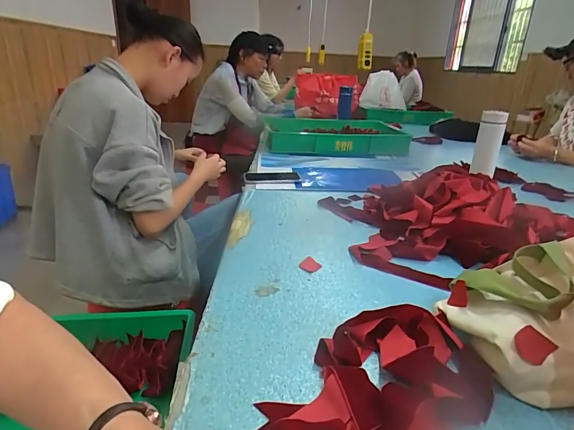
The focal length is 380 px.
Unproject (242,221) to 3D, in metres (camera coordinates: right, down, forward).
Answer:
(-0.094, 0.013, 0.792)

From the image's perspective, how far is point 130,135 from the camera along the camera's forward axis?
780 mm

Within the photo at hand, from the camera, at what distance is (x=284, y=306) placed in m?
0.519

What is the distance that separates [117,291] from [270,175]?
50.5 centimetres

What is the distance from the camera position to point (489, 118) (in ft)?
3.227

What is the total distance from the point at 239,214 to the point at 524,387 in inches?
23.23

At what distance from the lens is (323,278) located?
59.2 cm

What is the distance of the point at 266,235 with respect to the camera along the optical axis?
2.405 feet

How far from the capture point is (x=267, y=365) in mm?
414

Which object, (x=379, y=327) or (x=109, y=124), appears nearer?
(x=379, y=327)

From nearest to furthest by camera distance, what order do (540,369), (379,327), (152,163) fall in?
(540,369)
(379,327)
(152,163)

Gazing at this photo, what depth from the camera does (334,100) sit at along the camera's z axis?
240.2cm

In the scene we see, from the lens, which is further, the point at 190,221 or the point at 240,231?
the point at 190,221

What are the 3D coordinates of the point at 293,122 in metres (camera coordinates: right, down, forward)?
(0.031, -0.426, 1.722)

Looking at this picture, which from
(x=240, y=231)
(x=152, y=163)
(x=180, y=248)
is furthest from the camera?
(x=180, y=248)

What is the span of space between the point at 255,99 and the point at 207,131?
402mm

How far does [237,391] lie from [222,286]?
0.195 meters

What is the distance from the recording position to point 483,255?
25.10 inches

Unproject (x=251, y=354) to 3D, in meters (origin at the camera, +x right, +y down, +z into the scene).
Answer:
(-0.040, 0.159, 0.428)

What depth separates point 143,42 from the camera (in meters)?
0.878

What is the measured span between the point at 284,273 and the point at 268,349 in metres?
0.176

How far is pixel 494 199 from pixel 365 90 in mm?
1786

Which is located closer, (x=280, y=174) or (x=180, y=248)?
(x=180, y=248)
